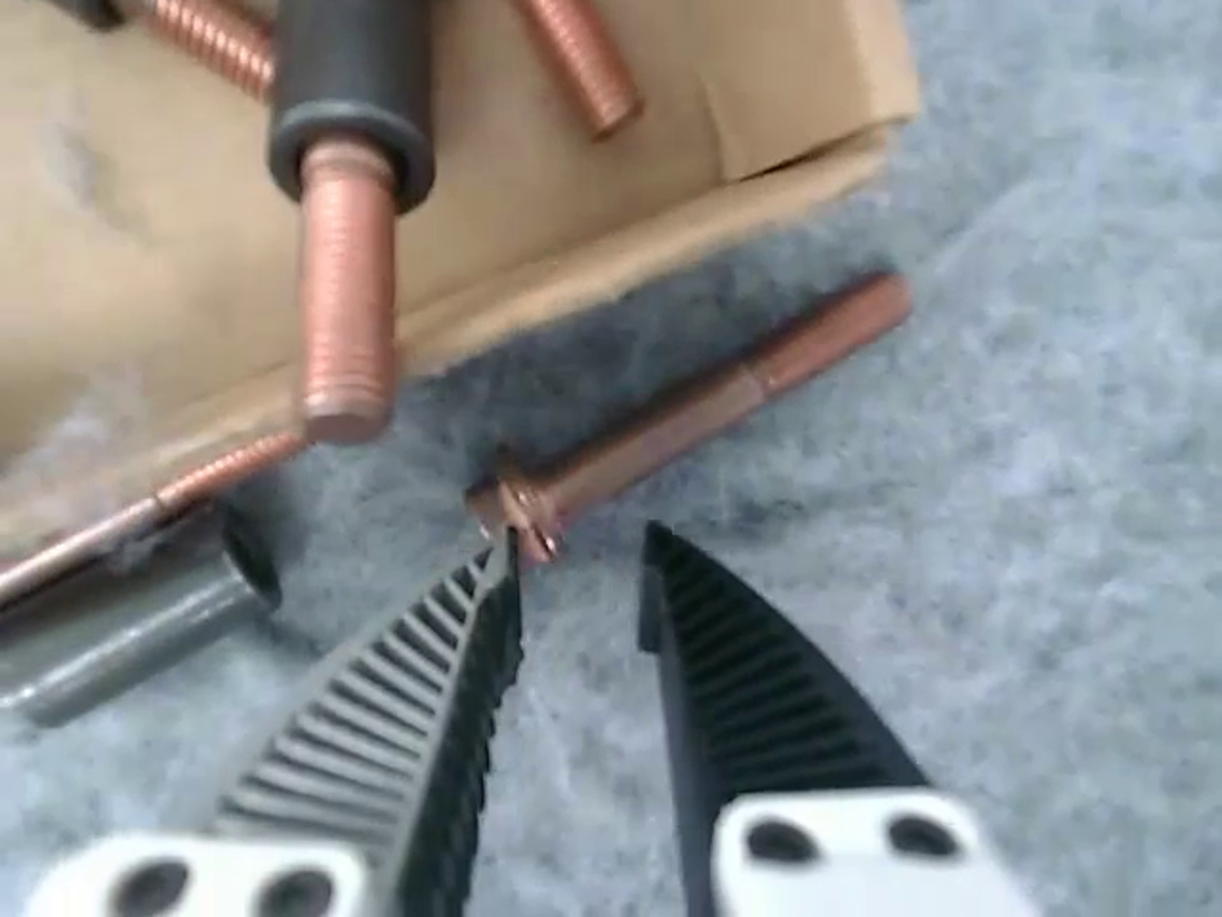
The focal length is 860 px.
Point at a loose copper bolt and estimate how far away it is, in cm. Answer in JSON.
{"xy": [688, 409], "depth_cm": 12.7}
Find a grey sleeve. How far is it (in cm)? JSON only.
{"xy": [115, 612], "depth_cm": 11.2}
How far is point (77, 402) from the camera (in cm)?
11.7
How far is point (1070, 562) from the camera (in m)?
0.149
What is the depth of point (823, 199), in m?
0.092
